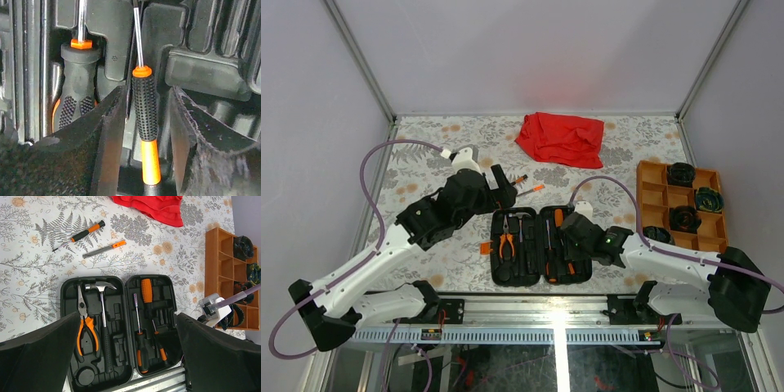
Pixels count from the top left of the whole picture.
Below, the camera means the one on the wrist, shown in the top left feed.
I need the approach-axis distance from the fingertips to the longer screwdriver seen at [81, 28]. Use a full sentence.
Projected onto the approach axis, the distance from the fingertips to the longer screwdriver seen at [81, 28] comes to 37 mm.

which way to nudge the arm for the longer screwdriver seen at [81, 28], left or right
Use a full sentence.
For alignment with the longer screwdriver seen at [81, 28], the direction of travel is left.

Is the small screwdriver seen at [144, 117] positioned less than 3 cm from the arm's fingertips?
Yes.

